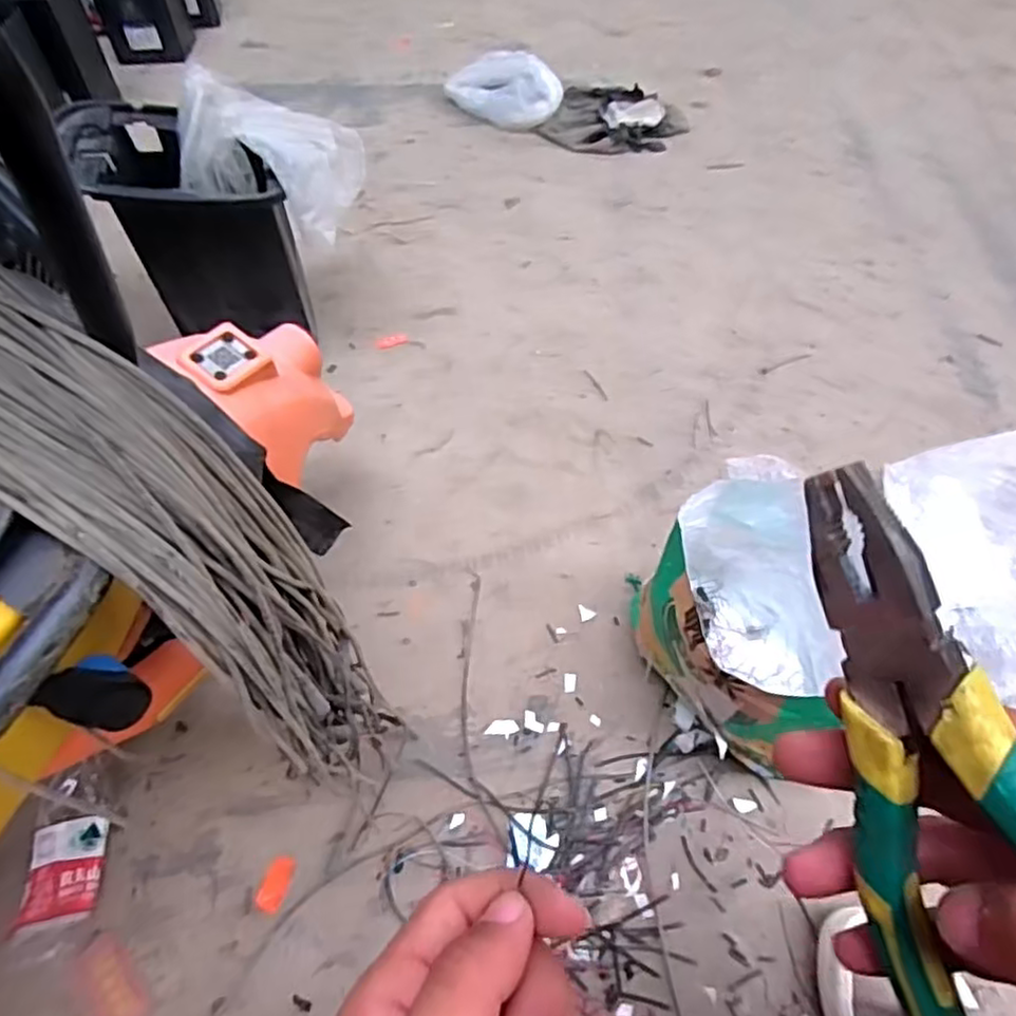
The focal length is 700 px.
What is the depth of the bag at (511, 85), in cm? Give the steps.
Endpoints: (443, 90), (563, 90)
True span ≈ 28.3 cm
Span in pixels = 563 - 443 = 120 px
Distance = focal length * true span / span in pixels = 700 * 28.3 / 120 = 165.1 cm
